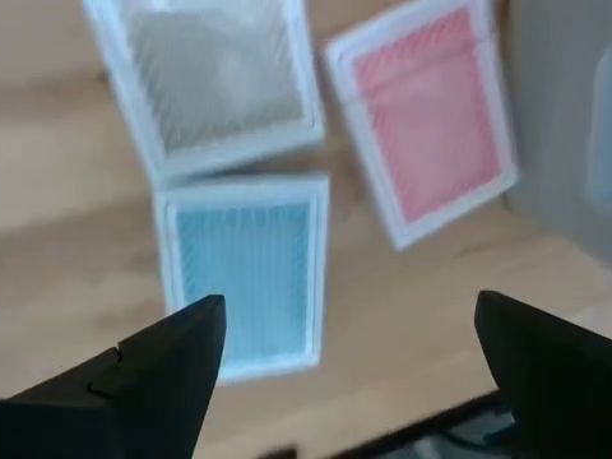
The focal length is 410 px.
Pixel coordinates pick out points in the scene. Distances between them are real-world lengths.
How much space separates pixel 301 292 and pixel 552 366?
0.357ft

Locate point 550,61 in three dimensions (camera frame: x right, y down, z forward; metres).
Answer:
(0.099, -0.068, 0.165)

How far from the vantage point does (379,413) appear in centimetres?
23.9

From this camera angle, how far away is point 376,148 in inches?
6.31

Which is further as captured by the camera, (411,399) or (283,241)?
(411,399)

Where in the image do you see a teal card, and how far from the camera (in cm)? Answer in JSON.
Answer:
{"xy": [246, 276], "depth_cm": 16.4}

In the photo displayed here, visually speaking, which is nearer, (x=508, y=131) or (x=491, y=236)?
(x=508, y=131)

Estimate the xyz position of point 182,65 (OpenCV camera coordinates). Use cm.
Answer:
(-3.9, -5.2, 13.2)

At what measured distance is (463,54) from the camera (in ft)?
0.51

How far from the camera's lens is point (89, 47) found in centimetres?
13.9

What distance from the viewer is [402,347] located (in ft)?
0.74

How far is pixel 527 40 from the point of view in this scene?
175 millimetres

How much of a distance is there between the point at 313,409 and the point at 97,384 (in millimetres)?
183

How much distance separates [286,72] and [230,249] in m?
0.07

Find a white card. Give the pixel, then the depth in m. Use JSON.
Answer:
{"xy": [212, 77], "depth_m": 0.135}

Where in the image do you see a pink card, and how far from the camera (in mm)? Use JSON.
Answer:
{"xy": [429, 115], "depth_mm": 160}

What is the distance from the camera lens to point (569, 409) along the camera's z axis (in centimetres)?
7.1

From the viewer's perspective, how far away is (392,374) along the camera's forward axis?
23.0cm

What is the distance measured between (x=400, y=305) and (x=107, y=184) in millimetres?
148

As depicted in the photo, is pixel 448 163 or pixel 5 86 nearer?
pixel 5 86
